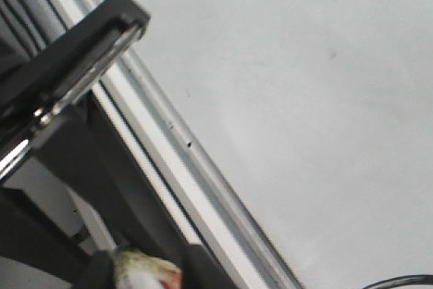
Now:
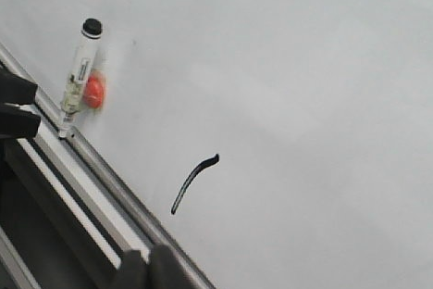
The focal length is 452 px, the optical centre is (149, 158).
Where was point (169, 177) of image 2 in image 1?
[351, 260]
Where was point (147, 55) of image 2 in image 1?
[352, 81]
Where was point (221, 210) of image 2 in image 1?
out of view
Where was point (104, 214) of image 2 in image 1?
[224, 250]
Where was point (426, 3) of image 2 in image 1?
out of view
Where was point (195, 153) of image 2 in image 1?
[419, 255]
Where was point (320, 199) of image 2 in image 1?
out of view
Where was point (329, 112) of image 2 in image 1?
out of view
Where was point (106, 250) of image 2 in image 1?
hidden
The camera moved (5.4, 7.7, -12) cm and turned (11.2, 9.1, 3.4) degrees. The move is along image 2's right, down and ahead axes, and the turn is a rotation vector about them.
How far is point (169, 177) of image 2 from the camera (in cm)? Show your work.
Same point in image 1: (351, 260)
Lens distortion: small
With the camera's turn undone = (351, 260) rotated by (-11.2, -9.1, -3.4) degrees = (287, 339)
Disparity in y = 339 - 177 = 162 px
Pixels from centre = 339 - 158 = 181 px
Depth = (focal length * move down - pixels from centre * move ahead) / disparity = (452 * 7.7 - 181 * (-12)) / 162 = (3480.4 - (-2172)) / 162 = 5652.4 / 162 = 34.9 cm
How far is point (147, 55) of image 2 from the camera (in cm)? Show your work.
Same point in image 1: (352, 81)
Lens distortion: small
With the camera's turn undone = (352, 81) rotated by (-11.2, -9.1, -3.4) degrees = (266, 163)
Disparity in x = 266 - 147 = 119 px
Pixels from centre = 266 - 149 = 117 px
Depth = (focal length * move right - pixels from centre * move ahead) / disparity = (452 * 5.4 - 117 * (-12)) / 119 = (2440.8 - (-1404)) / 119 = 3844.8 / 119 = 32.3 cm
